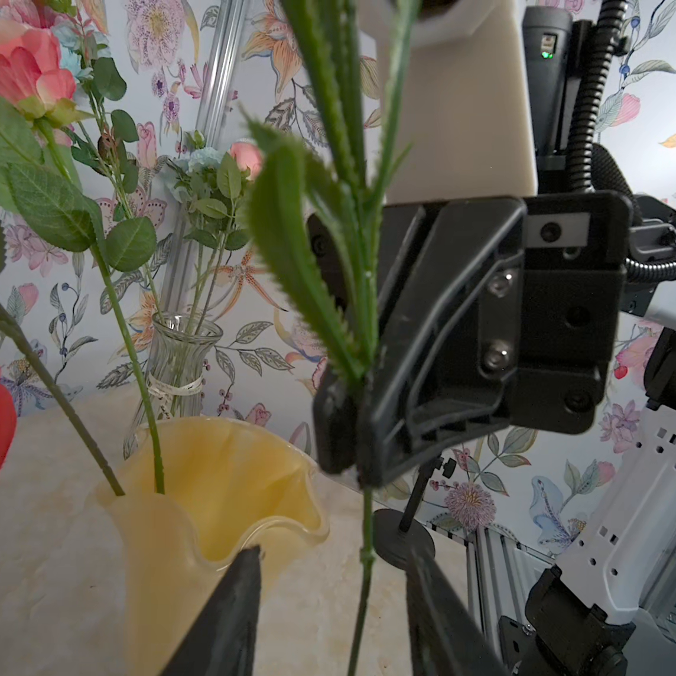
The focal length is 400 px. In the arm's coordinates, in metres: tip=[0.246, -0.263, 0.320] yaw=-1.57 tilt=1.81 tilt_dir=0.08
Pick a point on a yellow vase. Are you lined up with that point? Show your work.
Yellow vase: at (166, 565)
Spot straight below the gripper: (335, 570)
Gap right in the picture ~ -0.063 m
Gap up in the picture ~ 0.110 m
Picture right, in the arm's axes = (cos(yaw), sin(yaw)) = (cos(-1.57), sin(-1.57)) = (0.001, -1.000)
Picture up, in the arm's axes = (-sin(yaw), cos(yaw)) = (1.000, 0.001)
Move = gap right * picture right + gap up * picture up = -0.063 * (0.001, -1.000) + 0.110 * (1.000, 0.001) = (0.110, 0.063) m
Target = tip + move = (0.246, -0.263) + (0.110, 0.063) = (0.356, -0.200) m
Length of the move = sqrt(0.110**2 + 0.063**2) = 0.127 m
Lined up (within 0.02 m)? 0.127 >= 0.02, so no
